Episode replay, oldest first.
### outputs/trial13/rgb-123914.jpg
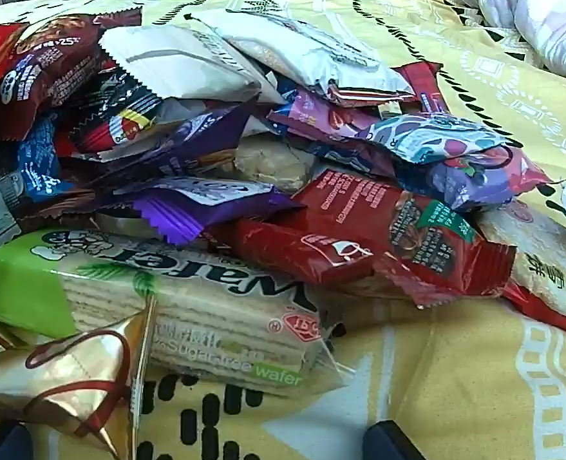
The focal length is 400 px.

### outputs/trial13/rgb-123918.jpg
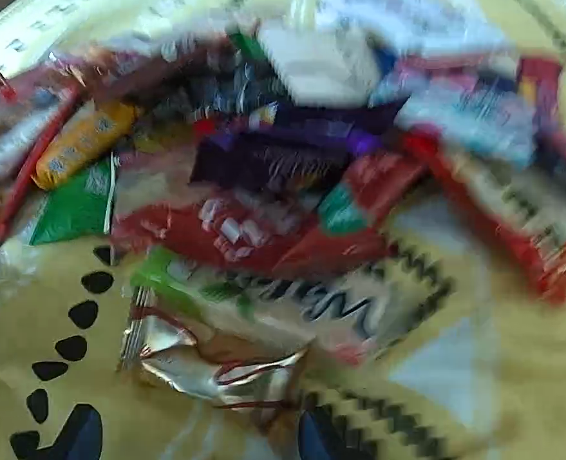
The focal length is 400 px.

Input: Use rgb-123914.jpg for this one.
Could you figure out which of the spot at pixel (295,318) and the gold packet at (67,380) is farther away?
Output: The spot at pixel (295,318)
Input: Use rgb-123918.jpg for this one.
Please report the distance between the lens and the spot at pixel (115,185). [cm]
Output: Around 20.4 centimetres
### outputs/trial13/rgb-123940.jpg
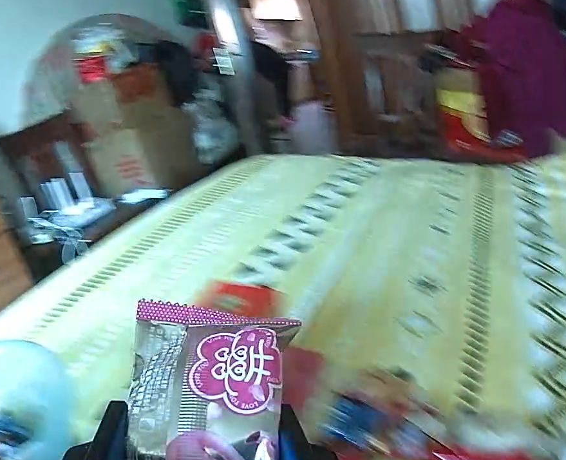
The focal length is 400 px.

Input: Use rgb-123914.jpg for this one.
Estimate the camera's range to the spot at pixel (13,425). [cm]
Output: Around 6.8 centimetres
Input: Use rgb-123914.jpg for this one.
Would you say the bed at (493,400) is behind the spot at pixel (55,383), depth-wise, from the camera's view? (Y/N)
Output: Y
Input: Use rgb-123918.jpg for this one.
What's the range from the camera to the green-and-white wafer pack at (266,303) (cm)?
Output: Around 13.5 centimetres
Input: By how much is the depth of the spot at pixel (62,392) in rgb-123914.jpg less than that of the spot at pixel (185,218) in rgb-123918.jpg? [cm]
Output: 7.0 centimetres
